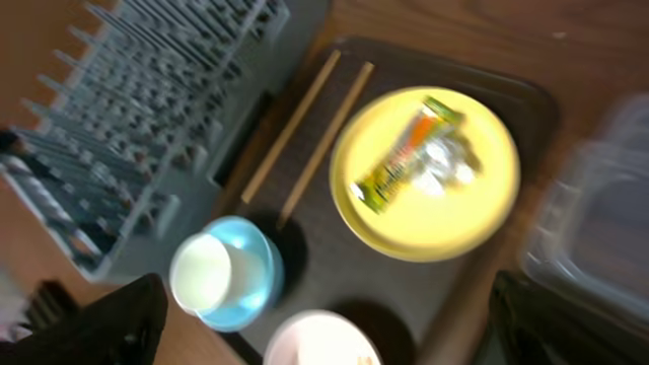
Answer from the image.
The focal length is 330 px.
For alignment with the light blue bowl at (235, 231), is a rightward move of the end effector required? True or false? False.
For alignment with the black tray at (386, 292), is a left correction of the hand required? True or false? False.
I want to know how far the black tray at (386, 292) is from the camera. I need it in inches. 13.3 in.
how far ahead along the gripper direction is the light blue bowl at (235, 231)
I need it in inches. 10.3 in.
To get my fingers lined up with the round yellow plate at (429, 228), which way and how far do I move sideways, in inches? Right: 4.3 in.
